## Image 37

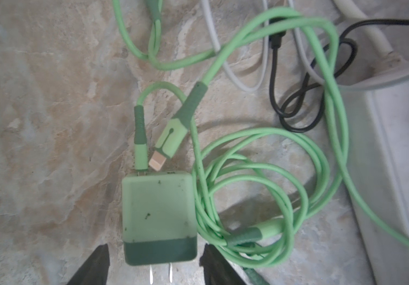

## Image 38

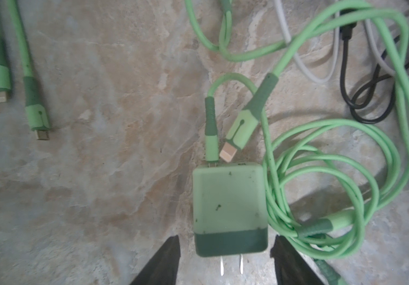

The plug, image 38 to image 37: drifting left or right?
Left.

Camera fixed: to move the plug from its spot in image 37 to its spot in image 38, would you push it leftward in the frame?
No.

